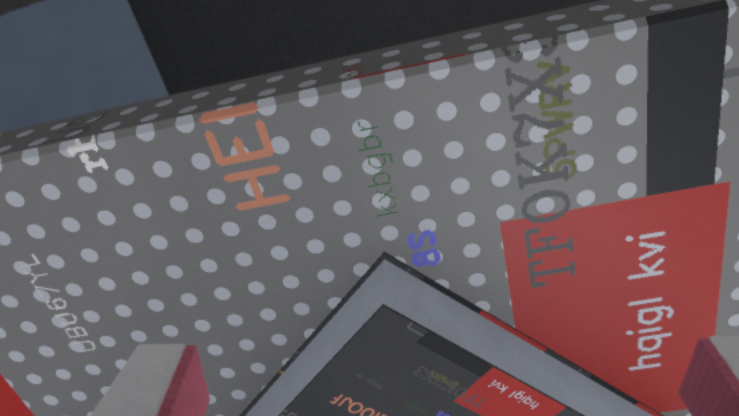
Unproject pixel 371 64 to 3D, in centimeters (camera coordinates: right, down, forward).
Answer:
(0.1, -4.3, 16.4)

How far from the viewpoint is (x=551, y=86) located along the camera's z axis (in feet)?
0.500

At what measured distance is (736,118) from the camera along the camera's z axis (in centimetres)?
15.5

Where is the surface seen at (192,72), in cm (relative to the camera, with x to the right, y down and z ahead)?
(-28.9, -22.2, 90.9)

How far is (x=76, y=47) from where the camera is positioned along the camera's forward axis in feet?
2.336

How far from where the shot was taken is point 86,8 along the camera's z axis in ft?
2.448

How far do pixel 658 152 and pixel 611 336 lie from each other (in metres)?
0.075

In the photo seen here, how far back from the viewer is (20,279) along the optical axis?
0.196 meters

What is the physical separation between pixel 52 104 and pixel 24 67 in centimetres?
5.0

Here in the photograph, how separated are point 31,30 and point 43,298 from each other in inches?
22.18

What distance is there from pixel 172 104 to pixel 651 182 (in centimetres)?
15.2

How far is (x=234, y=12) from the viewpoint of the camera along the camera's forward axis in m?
0.856

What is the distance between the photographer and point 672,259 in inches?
7.15

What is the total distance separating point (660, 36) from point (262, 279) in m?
0.143

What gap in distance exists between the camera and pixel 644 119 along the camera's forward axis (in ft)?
0.513

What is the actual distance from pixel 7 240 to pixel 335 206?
11.1cm

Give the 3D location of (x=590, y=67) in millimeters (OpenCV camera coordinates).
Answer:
(61, -39, 149)

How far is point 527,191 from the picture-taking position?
0.170 meters
